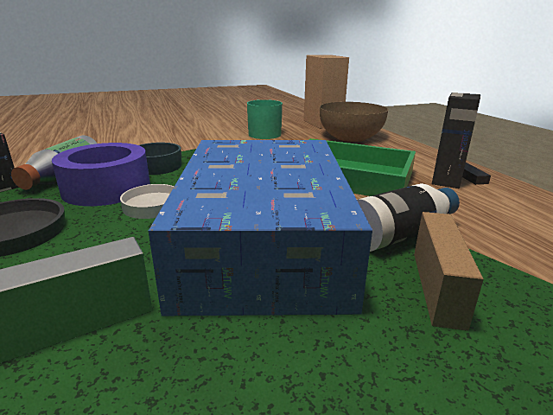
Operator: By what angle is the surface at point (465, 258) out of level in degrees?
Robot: 0
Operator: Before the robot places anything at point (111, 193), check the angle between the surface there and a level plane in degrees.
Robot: 90
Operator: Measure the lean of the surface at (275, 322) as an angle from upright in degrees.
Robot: 90
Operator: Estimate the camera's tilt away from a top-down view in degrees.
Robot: 65
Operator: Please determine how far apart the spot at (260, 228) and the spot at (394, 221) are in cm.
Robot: 15.2
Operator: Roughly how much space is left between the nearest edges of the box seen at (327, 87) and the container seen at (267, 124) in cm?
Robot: 9.6
